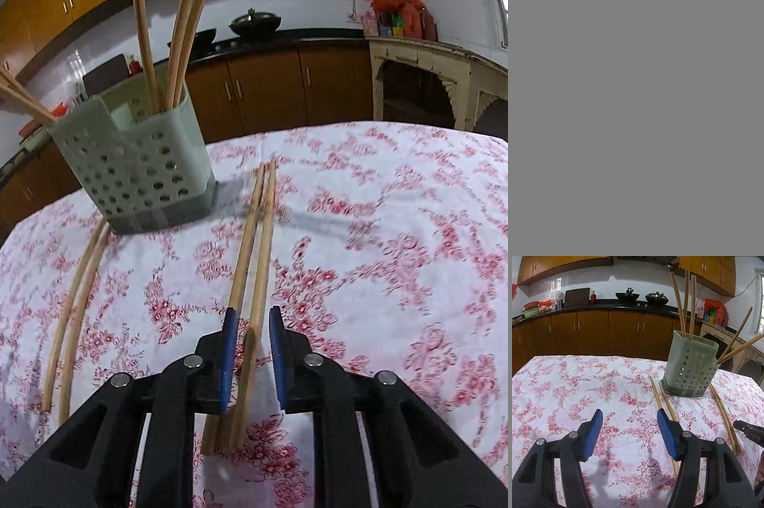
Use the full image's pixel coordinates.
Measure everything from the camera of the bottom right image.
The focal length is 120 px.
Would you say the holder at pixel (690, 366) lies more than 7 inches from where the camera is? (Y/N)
Y

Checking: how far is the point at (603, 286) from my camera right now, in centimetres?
132.0 centimetres

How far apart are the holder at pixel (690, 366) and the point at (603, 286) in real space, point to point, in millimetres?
1884 millimetres

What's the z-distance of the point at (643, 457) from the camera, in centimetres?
16.1 centimetres

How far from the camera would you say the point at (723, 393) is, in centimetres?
33.0 centimetres

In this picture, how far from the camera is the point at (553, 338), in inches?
47.4 inches

